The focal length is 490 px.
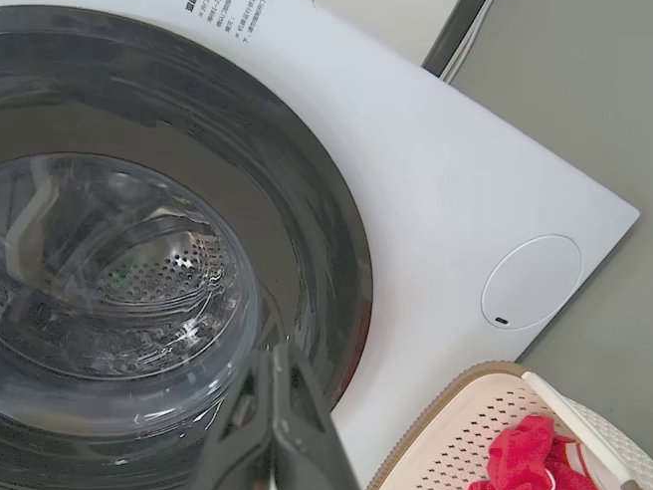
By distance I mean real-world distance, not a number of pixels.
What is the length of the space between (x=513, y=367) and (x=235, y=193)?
27.1cm

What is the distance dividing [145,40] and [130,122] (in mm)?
53

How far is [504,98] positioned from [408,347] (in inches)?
16.91

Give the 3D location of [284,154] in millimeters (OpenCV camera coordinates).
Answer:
(-32, -66, 366)

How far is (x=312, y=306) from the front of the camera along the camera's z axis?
439 millimetres

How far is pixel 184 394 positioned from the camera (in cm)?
49.3

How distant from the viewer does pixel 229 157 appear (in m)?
0.358

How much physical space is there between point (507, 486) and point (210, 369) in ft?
0.970

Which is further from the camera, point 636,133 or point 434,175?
point 636,133

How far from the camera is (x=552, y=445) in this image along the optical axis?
17.67 inches

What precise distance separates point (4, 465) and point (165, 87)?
0.407 meters

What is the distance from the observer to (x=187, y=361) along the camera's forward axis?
49.5 centimetres

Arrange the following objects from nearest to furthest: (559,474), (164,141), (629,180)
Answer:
(164,141) → (559,474) → (629,180)

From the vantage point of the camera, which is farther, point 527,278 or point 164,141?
point 527,278

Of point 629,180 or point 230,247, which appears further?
point 629,180

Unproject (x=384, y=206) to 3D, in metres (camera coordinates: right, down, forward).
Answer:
(0.048, -0.032, 0.429)

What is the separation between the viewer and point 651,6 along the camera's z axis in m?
0.597

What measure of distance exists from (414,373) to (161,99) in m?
0.378

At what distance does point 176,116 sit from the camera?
33.3 cm

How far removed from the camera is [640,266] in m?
0.511

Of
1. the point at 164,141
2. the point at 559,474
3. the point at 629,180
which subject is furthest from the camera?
the point at 629,180

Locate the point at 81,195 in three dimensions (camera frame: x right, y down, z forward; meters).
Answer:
(-0.209, -0.043, 0.402)

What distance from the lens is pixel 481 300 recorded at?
51.0 cm
